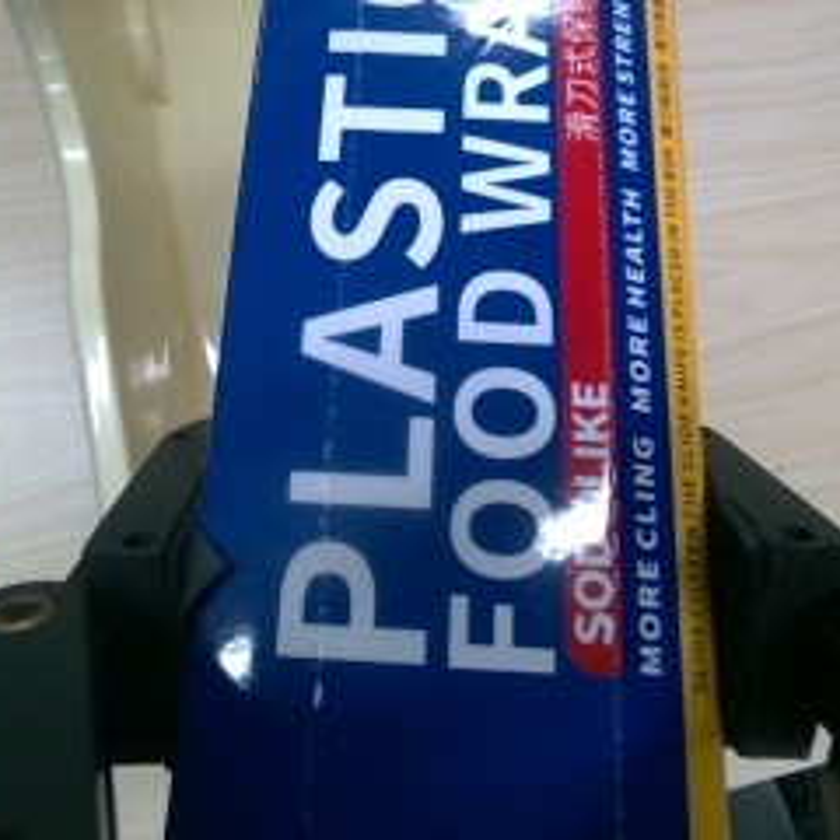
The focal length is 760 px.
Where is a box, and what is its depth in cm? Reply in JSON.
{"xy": [449, 673], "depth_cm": 7.6}
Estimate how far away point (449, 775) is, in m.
0.073
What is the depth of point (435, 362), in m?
0.085
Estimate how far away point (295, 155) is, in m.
0.093
